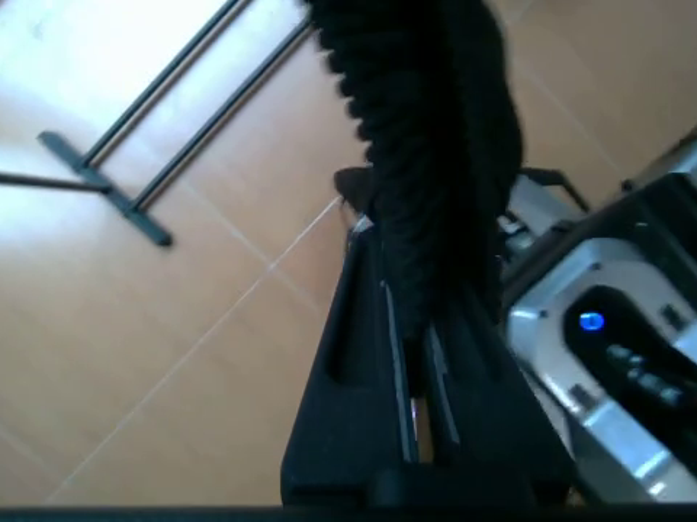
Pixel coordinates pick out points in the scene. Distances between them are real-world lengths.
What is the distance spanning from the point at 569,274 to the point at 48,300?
50.32 inches

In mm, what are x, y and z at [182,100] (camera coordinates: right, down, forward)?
(-416, -401, 1193)

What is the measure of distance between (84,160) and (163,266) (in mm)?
317

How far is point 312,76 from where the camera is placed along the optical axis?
1205mm

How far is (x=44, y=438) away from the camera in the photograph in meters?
1.258

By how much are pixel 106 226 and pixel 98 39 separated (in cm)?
45.3

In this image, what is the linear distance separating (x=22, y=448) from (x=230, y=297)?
2.224 feet

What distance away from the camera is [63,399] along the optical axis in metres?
1.253

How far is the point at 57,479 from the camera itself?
1266 mm

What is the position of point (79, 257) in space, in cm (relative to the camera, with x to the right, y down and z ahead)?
(-69.2, -0.9, 123.0)

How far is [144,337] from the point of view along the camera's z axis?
1246 mm

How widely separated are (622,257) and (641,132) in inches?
41.15

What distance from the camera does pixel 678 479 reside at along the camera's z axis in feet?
1.163

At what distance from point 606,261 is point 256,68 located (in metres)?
1.032

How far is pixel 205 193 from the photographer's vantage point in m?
1.226

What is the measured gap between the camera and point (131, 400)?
125.5cm

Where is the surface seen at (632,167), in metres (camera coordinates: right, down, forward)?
(0.752, -0.249, 1.236)

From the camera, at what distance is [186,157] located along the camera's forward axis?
3.975 ft
